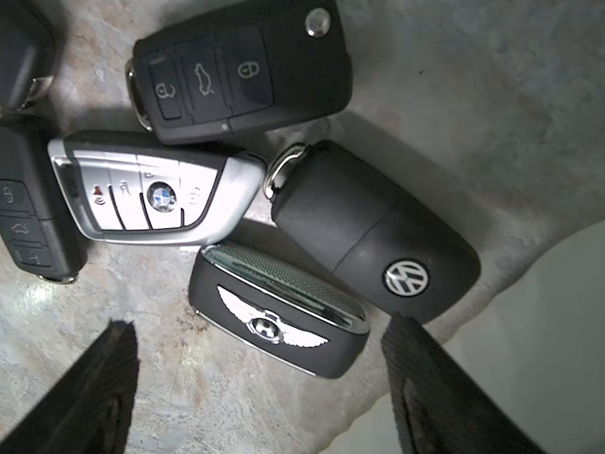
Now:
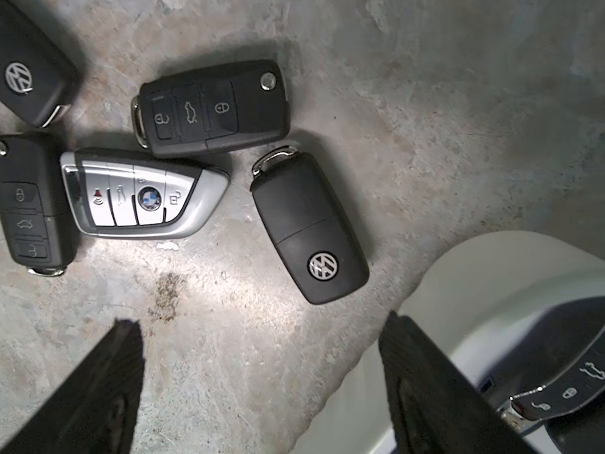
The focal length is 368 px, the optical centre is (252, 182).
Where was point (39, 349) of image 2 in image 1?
[66, 352]
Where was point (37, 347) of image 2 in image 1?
[64, 349]
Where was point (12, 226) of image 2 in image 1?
[7, 230]
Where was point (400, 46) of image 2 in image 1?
out of view
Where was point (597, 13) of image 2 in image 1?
out of view
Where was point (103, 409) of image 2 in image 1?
on the gripper
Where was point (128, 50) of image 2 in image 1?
out of view
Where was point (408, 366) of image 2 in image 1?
on the gripper
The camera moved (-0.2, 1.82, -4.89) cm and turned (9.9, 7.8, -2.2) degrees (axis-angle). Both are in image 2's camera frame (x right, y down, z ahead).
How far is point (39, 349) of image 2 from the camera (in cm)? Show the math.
In image 1: (66, 352)
Lens distortion: small, but non-square pixels can throw off triangulation
Estimated depth ≈ 20.2 cm
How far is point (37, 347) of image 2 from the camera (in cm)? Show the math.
In image 1: (64, 349)
Lens distortion: small, but non-square pixels can throw off triangulation
Estimated depth ≈ 20.2 cm
